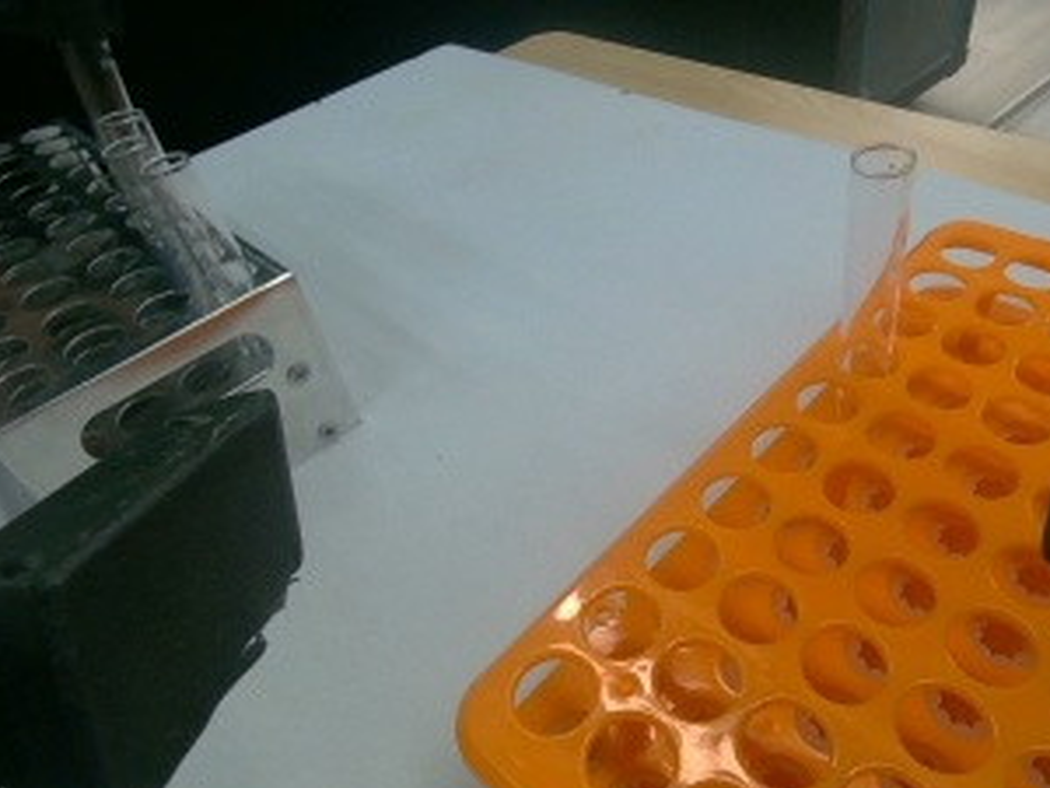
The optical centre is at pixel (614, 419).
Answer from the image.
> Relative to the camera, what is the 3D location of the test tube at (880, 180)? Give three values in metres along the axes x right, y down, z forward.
(0.063, -0.056, 0.179)
